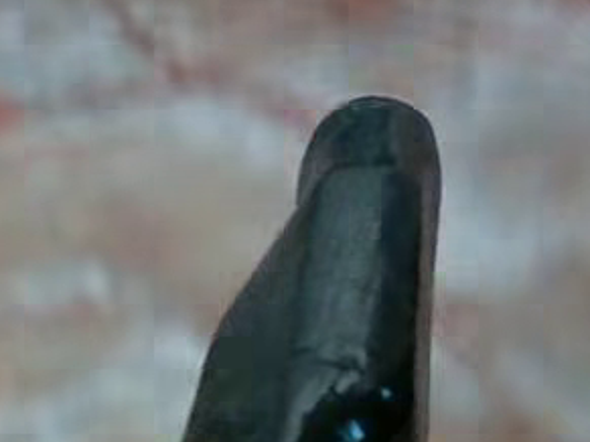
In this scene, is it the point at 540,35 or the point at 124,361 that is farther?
the point at 540,35

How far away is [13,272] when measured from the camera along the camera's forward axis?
344 millimetres

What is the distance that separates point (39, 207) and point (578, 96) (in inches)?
11.38

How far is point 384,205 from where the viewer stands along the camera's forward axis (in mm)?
73

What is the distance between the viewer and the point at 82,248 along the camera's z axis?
355 millimetres

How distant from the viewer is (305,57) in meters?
0.518

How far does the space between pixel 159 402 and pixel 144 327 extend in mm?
38

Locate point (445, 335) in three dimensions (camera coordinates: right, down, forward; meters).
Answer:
(0.054, 0.041, 0.287)

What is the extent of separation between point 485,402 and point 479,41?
32.7 centimetres

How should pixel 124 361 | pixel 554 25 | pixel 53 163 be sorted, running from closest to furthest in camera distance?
pixel 124 361 < pixel 53 163 < pixel 554 25

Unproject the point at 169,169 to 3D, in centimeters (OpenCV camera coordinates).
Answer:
(-5.9, -2.5, 40.6)

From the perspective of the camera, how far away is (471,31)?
544 mm

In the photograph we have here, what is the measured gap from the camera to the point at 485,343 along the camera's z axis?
0.927ft

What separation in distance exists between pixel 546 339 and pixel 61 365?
6.54 inches

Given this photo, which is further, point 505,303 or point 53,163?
point 53,163

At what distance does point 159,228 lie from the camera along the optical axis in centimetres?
36.3

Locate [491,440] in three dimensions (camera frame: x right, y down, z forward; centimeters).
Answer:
(6.0, 6.7, 24.8)

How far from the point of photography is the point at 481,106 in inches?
17.31

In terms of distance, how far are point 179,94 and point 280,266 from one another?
1.387 feet

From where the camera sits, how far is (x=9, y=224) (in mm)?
376

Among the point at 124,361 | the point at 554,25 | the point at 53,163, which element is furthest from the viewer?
the point at 554,25

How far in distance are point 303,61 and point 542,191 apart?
20.4 cm
